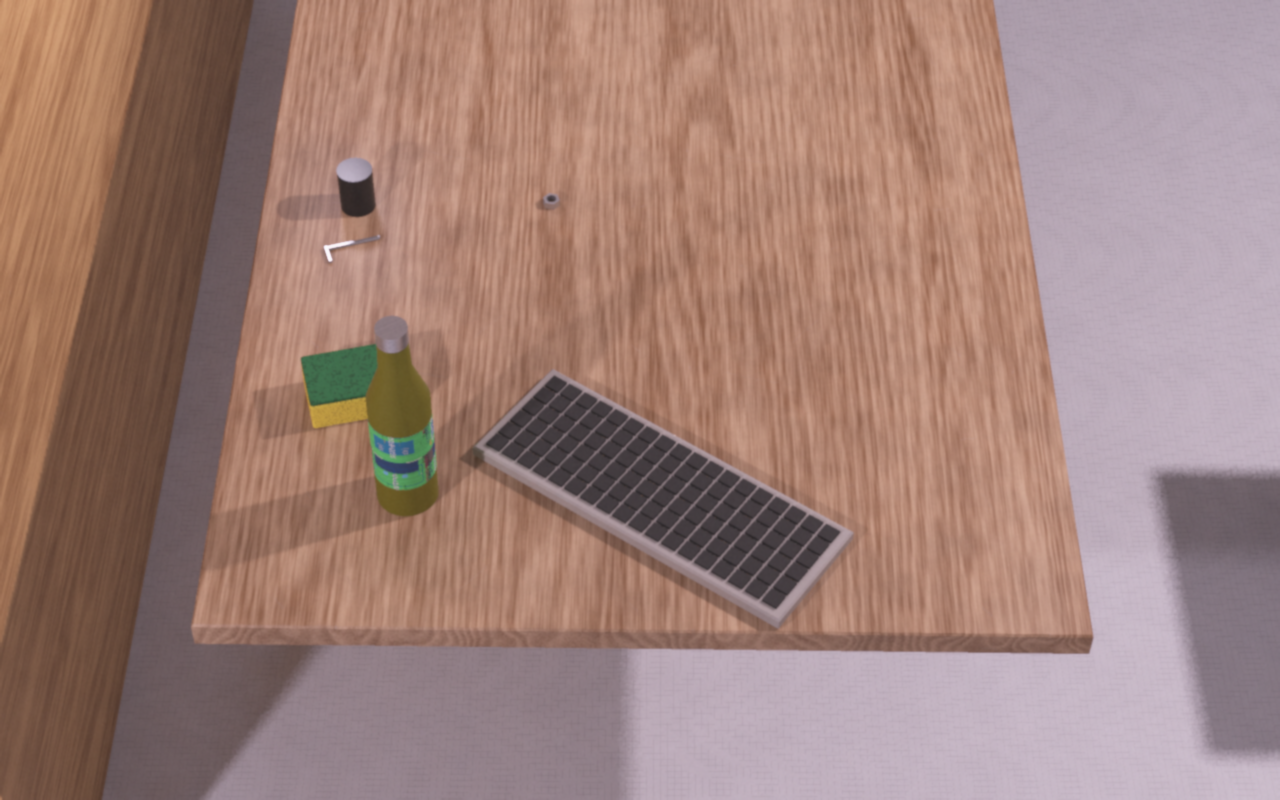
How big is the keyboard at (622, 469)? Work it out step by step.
Real span ≈ 35.7 cm
Edges: (513, 407), (817, 581)
Apparent span = √((817 − 513)² + (581 − 407)²) = 350 px
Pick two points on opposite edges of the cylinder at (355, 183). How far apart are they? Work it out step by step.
Real span ≈ 6.3 cm
Edges: (353, 158), (359, 216)
Apparent span = √((359 − 353)² + (216 − 158)²) = 58 px
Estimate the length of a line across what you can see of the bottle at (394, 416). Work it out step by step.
Real span ≈ 5.8 cm
Edges: (368, 419), (431, 412)
Apparent span = √((431 − 368)² + (419 − 412)²) = 63 px
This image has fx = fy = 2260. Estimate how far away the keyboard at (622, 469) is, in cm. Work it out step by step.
Depth = focal length × real span / apparent span = 2260 × 35.7 / 350 = 230.5 cm
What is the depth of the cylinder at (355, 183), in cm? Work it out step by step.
Depth = focal length × real span / apparent span = 2260 × 6.3 / 58 = 245.5 cm
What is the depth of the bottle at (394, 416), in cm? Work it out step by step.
Depth = focal length × real span / apparent span = 2260 × 5.8 / 63 = 208.1 cm
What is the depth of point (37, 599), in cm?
241.2
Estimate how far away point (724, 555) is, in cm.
211.8
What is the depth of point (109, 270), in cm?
272.7
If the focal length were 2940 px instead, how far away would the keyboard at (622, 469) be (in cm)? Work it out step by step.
Depth = focal length × real span / apparent span = 2940 × 35.7 / 350 = 299.9 cm
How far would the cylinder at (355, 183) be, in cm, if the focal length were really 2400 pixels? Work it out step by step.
Depth = focal length × real span / apparent span = 2400 × 6.3 / 58 = 260.7 cm
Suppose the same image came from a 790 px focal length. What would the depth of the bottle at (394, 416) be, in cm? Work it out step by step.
Depth = focal length × real span / apparent span = 790 × 5.8 / 63 = 72.7 cm
